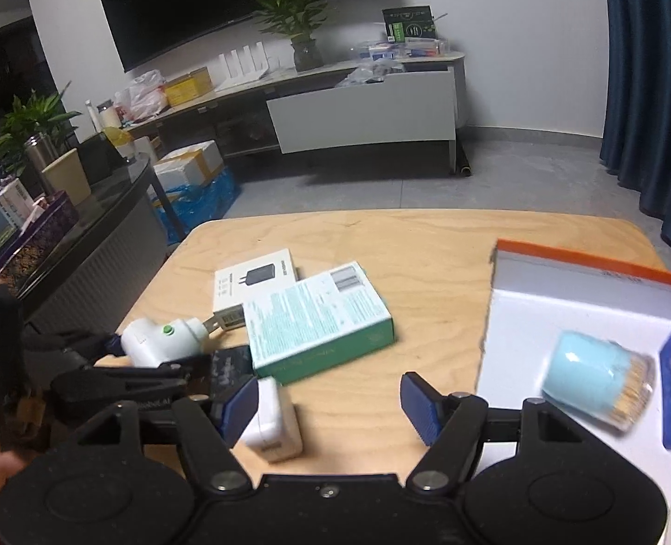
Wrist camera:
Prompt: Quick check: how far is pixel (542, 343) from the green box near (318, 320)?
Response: ~16.6 centimeters

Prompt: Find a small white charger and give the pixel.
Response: (276, 420)

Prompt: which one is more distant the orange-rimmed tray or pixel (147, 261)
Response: Pixel (147, 261)

